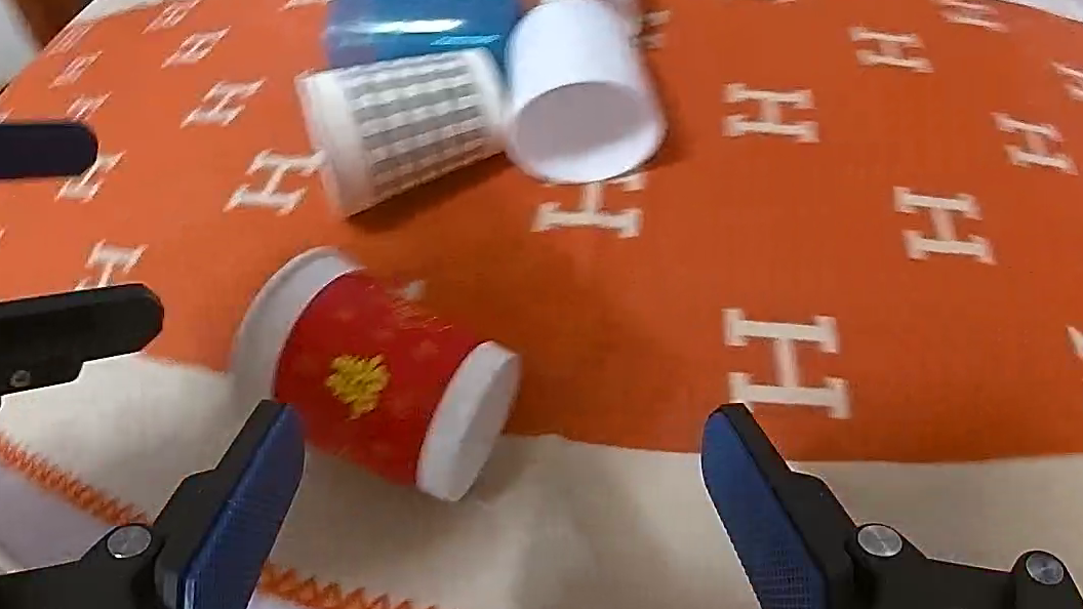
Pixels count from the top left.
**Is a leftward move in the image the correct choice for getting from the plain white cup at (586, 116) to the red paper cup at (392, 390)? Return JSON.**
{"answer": "yes"}

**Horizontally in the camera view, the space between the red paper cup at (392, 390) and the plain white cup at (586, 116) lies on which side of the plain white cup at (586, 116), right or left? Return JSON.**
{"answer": "left"}

